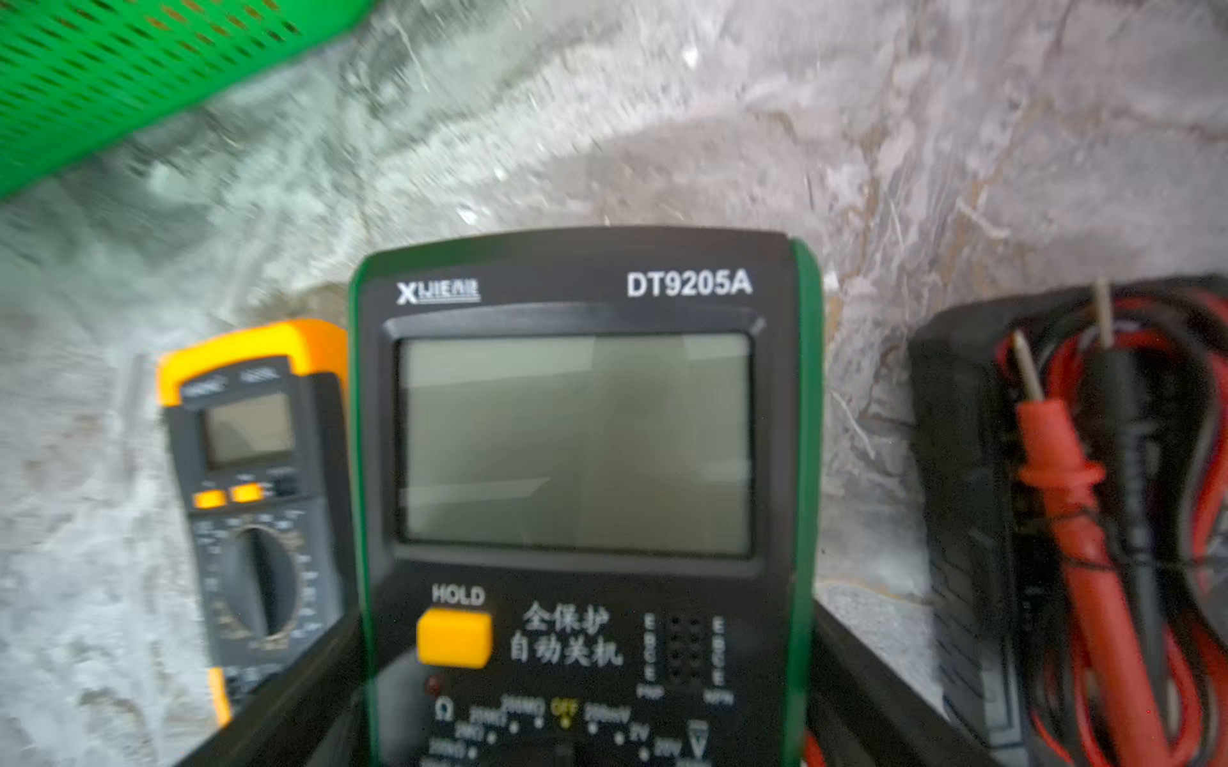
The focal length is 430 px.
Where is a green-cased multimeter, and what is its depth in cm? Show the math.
Location: (586, 376)
Endpoints: (355, 497), (817, 497)
Span in pixels = 817 - 355 = 462 px
Real span ≈ 8.3 cm
Depth = focal length × real span / span in pixels = 430 × 8.3 / 462 = 7.7 cm
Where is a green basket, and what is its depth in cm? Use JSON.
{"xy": [104, 65], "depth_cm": 15.7}
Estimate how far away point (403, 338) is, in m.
0.082
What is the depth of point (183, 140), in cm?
19.9
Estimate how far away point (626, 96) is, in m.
0.156
